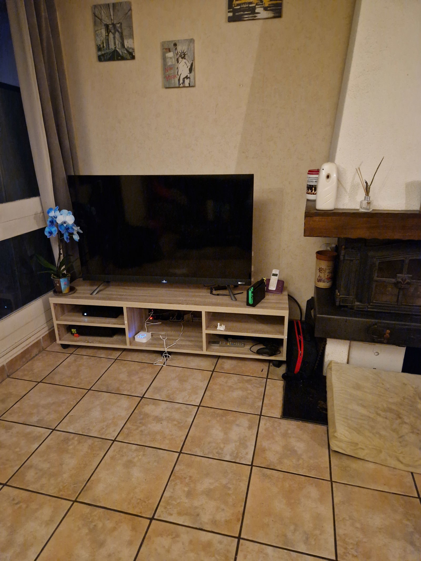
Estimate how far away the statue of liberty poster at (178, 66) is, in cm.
235.3
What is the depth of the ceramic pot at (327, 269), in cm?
250.8
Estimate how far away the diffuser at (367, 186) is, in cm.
172.8
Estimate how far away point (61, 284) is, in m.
2.54
